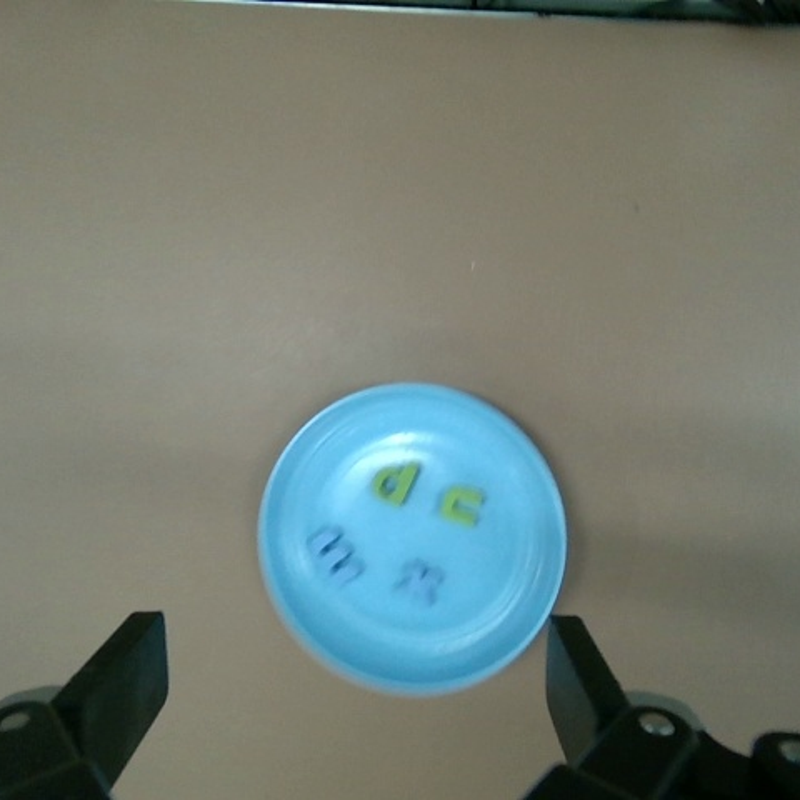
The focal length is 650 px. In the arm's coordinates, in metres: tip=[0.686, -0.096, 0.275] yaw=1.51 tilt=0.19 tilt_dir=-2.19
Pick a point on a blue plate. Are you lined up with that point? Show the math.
Blue plate: pixel (412, 524)
Where the gripper would land: (448, 504)
Gap right in the image ~ -0.024 m
Gap up in the image ~ -0.013 m
Image right, in the arm's axes = (cos(yaw), sin(yaw)) = (cos(1.51), sin(1.51)) = (0.061, 0.998)
Image up, in the arm's axes = (-sin(yaw), cos(yaw)) = (-0.998, 0.061)
Move = gap right * image right + gap up * image up = -0.024 * (0.061, 0.998) + (-0.013) * (-0.998, 0.061) = (0.012, -0.025) m
Target = tip + move = (0.686, -0.096) + (0.012, -0.025) = (0.698, -0.121) m
Distance to move = sqrt(0.012**2 + (-0.025)**2) = 0.028 m
Lined up (within 0.02 m)? 0.028 >= 0.02, so no
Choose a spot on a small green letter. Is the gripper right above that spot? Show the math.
Small green letter: pixel (394, 482)
Where the gripper would land: (448, 504)
Gap right in the image ~ -0.036 m
Gap up in the image ~ 0.015 m
Image right, in the arm's axes = (cos(yaw), sin(yaw)) = (cos(1.51), sin(1.51)) = (0.061, 0.998)
Image up, in the arm's axes = (-sin(yaw), cos(yaw)) = (-0.998, 0.061)
Move = gap right * image right + gap up * image up = -0.036 * (0.061, 0.998) + 0.015 * (-0.998, 0.061) = (-0.017, -0.035) m
Target = tip + move = (0.686, -0.096) + (-0.017, -0.035) = (0.669, -0.131) m
Distance to move = sqrt((-0.017)**2 + (-0.035)**2) = 0.039 m
Lined up (within 0.02 m)? 0.039 >= 0.02, so no
